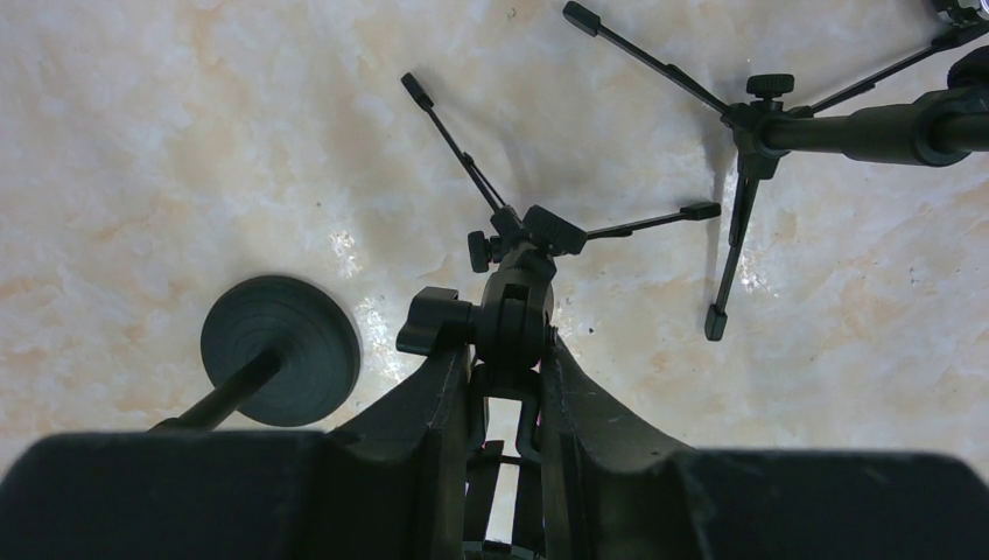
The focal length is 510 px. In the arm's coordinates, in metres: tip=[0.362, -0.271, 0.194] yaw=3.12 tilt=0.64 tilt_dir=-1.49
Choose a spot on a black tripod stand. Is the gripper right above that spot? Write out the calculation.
Black tripod stand: pixel (925, 133)
Spot straight below the gripper: (502, 345)
Offset right in the picture ≈ 0.122 m
Offset up in the picture ≈ 0.061 m
Picture right, in the arm's axes = (cos(yaw), sin(yaw)) = (cos(3.12), sin(3.12)) = (-1.000, 0.022)
Picture up, in the arm's axes = (-sin(yaw), cos(yaw)) = (-0.022, -1.000)
Move = offset right × picture right + offset up × picture up = 0.122 × (-1.000, 0.022) + 0.061 × (-0.022, -1.000) = (-0.123, -0.058) m
Goal = tip + move = (0.362, -0.271) + (-0.123, -0.058) = (0.239, -0.329) m
Length of the move = √((-0.123)² + (-0.058)²) = 0.136 m
Lined up (within 0.02 m)? 0.136 ≥ 0.02, so no
